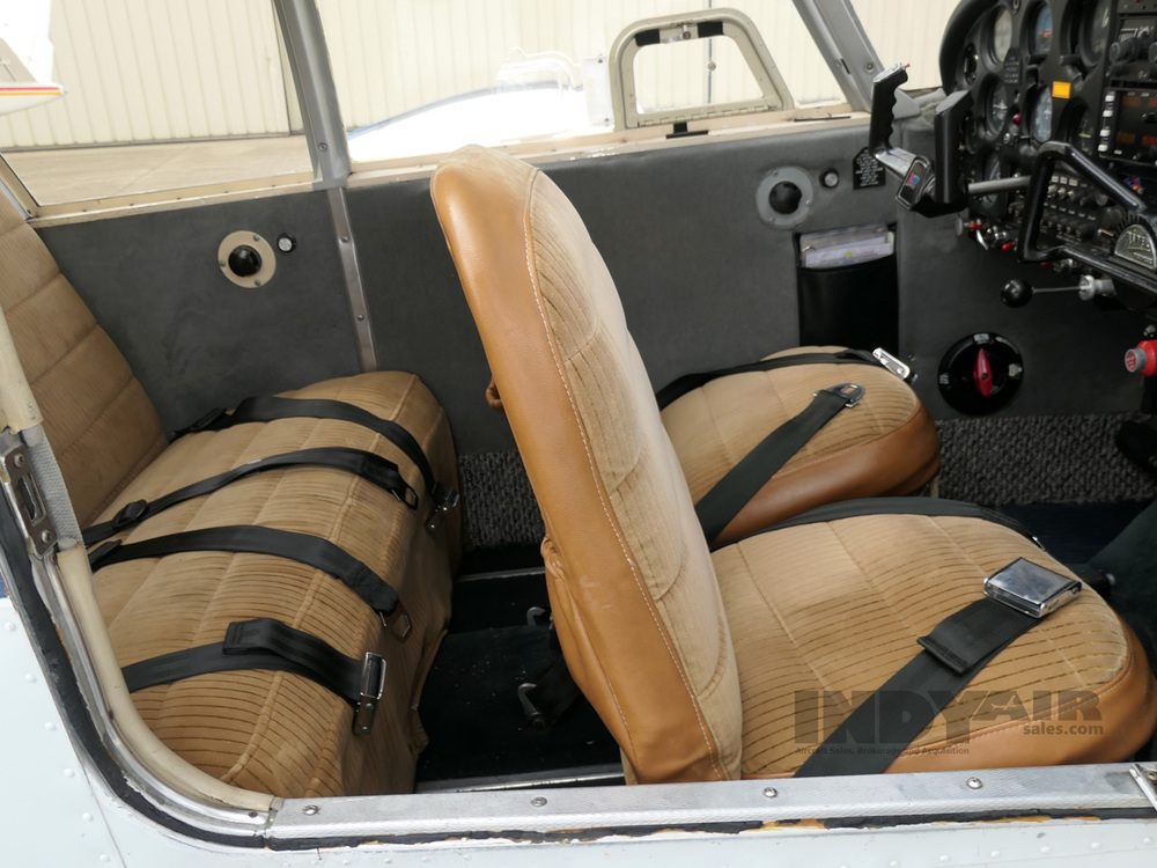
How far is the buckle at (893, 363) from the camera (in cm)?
139.7
